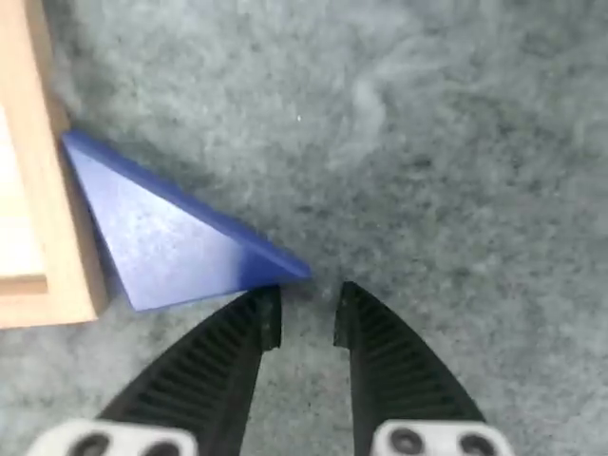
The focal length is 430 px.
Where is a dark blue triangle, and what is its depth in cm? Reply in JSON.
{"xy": [178, 251], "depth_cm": 10.8}
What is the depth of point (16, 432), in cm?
13.4
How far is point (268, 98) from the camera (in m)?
0.108
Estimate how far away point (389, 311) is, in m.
0.108
